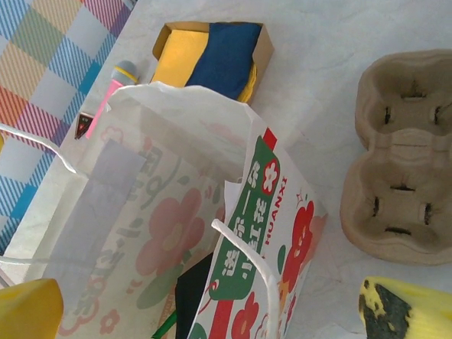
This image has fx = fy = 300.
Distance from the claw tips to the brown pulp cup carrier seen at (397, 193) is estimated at 29.6 centimetres.
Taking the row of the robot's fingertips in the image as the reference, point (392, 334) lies below it.
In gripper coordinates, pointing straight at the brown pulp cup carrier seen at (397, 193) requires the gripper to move down.
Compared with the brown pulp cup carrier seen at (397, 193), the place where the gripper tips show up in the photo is lower.
